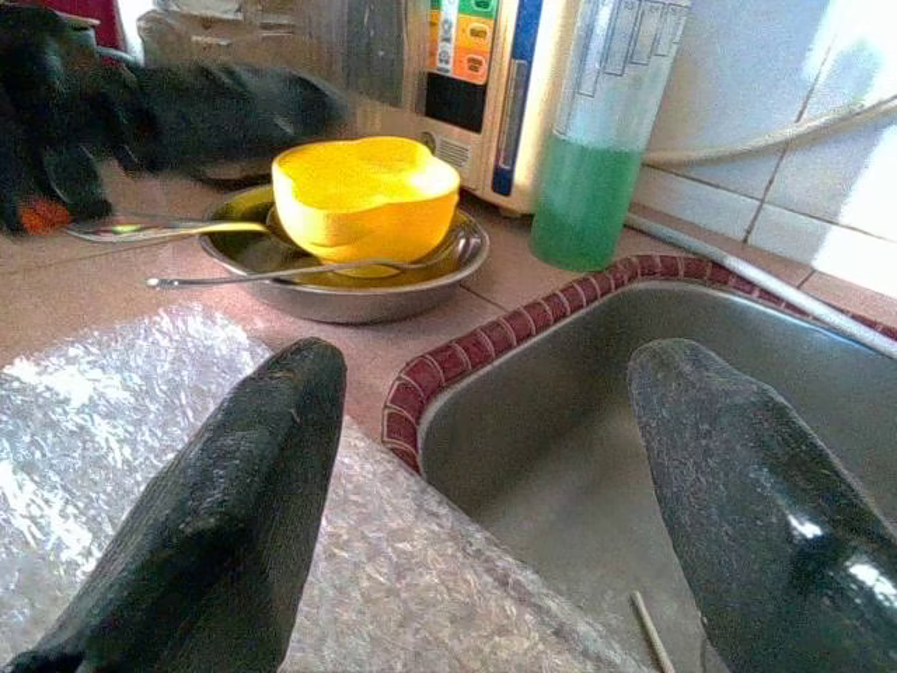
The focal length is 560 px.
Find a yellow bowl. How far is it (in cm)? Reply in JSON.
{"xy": [351, 225], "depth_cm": 27.8}
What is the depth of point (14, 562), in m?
0.15
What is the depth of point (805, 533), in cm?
5.8
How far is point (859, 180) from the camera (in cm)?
41.0
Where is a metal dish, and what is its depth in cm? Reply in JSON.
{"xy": [325, 297], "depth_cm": 26.6}
